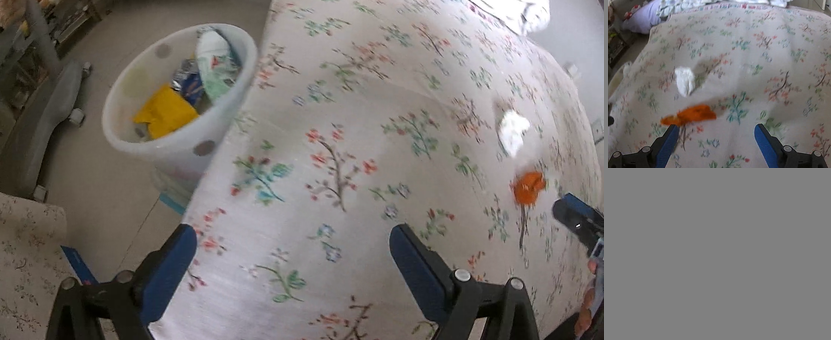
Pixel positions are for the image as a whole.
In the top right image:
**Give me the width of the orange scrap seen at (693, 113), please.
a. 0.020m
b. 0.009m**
a

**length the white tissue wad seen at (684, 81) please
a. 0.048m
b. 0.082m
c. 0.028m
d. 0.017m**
a

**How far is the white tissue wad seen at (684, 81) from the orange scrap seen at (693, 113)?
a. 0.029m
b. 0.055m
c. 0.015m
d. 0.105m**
b

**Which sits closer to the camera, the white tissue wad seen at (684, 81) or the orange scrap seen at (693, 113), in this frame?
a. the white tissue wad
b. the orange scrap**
b

